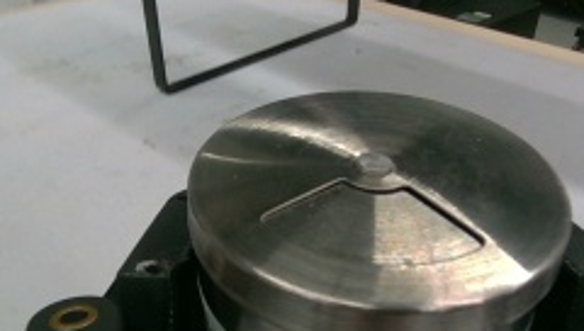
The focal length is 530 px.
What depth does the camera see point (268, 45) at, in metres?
0.416 m.

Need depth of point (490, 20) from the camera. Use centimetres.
Approximately 154.8 cm.

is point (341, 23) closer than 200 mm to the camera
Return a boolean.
false

